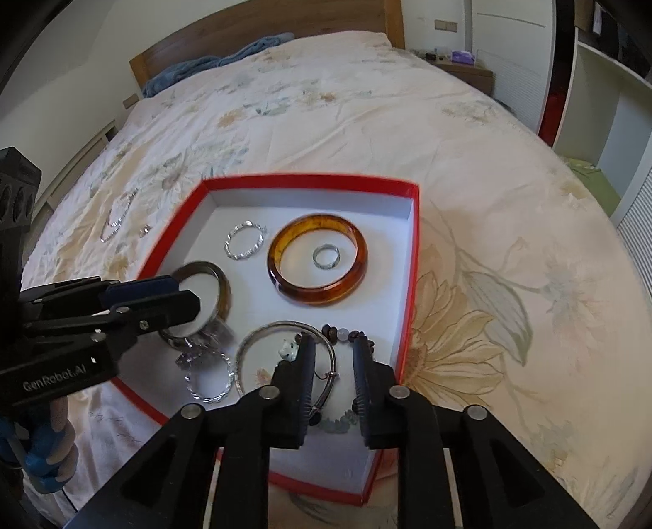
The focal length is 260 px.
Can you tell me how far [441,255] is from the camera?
0.172 metres

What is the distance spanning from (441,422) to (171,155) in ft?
1.785

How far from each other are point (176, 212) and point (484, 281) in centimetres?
26.1

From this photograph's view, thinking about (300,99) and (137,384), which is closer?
(137,384)

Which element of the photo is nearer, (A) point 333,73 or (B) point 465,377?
(B) point 465,377

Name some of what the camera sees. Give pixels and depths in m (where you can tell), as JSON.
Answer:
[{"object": "twisted silver ring", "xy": [244, 240]}, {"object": "silver watch", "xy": [203, 348], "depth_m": 0.165}, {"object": "blue towel", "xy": [220, 64]}, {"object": "red box", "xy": [414, 261], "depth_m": 0.140}, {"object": "silver chain", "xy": [118, 215]}, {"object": "small ring", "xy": [145, 230]}]

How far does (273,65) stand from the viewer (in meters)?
0.816

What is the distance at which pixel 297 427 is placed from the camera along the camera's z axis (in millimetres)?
65

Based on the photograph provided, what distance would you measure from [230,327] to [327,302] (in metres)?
0.073

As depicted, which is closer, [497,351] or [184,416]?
[184,416]

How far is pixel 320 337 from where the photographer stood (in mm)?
158

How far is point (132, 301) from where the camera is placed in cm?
10.6

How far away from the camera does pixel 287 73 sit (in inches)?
26.15

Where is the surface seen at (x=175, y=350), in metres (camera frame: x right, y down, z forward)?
(-0.119, 0.066, 0.169)

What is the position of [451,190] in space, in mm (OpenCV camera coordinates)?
(109, -66, 200)

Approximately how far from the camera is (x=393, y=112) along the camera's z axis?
11.95 inches

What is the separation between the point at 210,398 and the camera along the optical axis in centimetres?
14.6

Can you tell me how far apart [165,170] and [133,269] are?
0.682 ft
